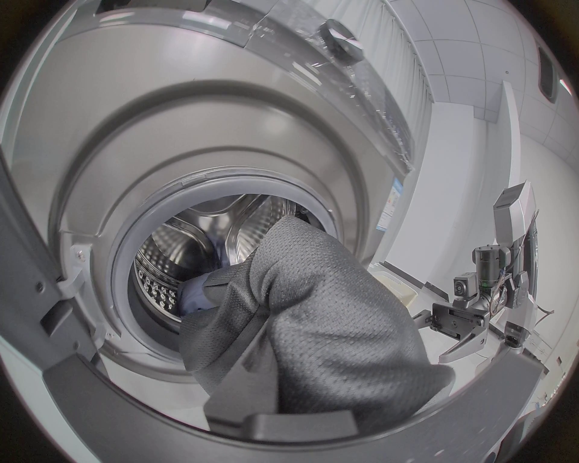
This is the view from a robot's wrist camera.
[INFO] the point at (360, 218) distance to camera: 250 mm
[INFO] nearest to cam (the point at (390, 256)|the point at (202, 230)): the point at (202, 230)
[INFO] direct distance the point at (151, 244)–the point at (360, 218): 497 mm
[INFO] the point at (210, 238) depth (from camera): 409 mm
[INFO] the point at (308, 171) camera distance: 167 mm
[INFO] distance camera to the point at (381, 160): 213 mm
